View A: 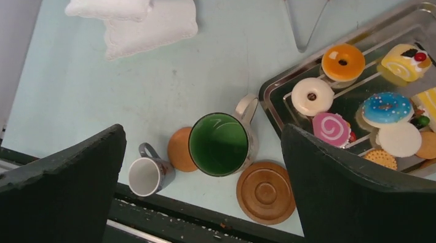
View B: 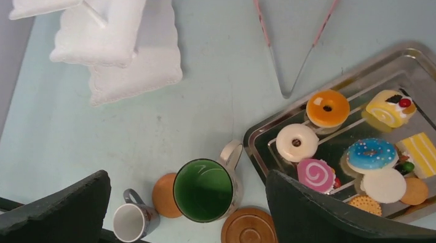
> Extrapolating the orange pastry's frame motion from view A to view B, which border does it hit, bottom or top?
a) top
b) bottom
b)
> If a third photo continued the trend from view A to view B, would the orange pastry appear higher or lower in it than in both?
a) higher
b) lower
b)
